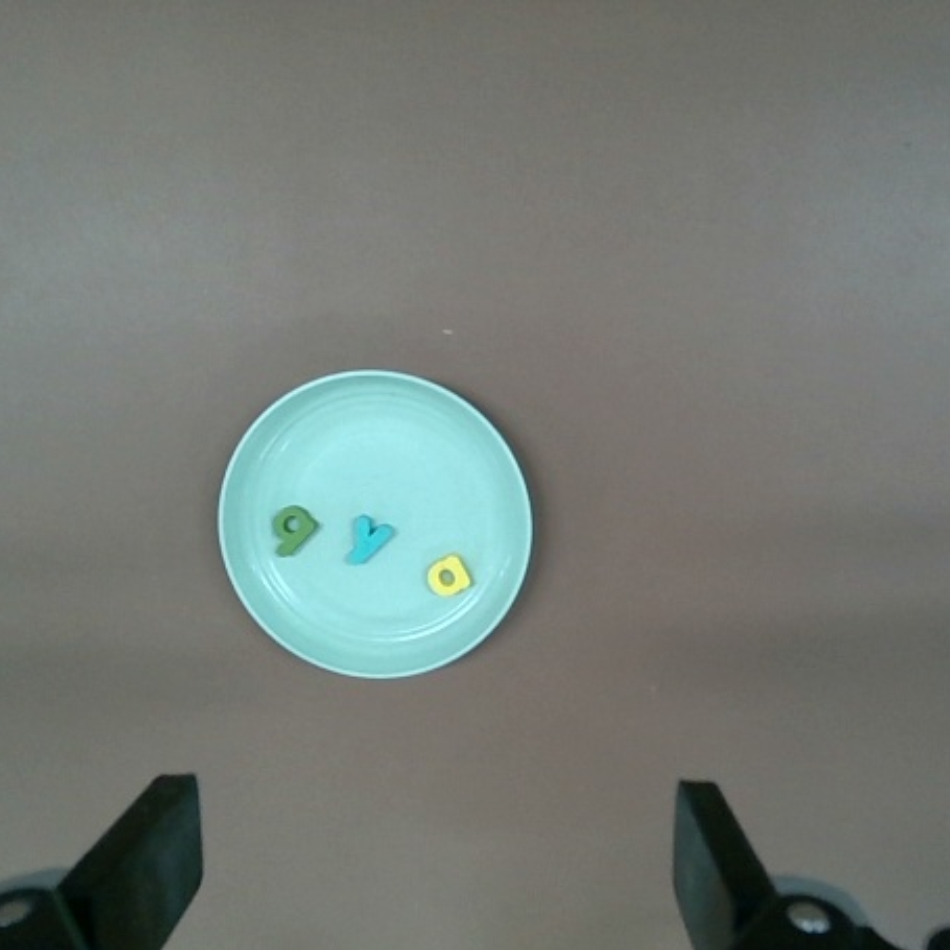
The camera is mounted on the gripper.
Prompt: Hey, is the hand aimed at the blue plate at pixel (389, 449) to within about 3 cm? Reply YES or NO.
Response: NO

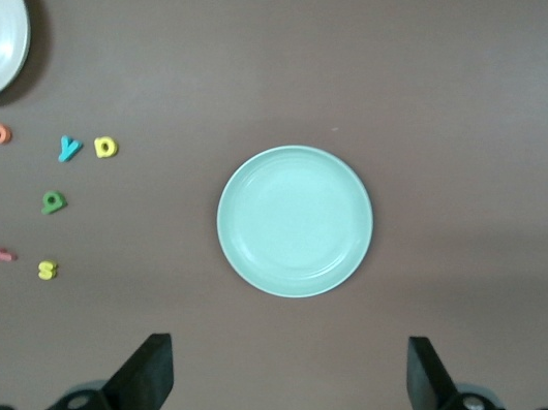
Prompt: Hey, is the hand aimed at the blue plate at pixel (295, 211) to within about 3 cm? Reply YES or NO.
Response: YES

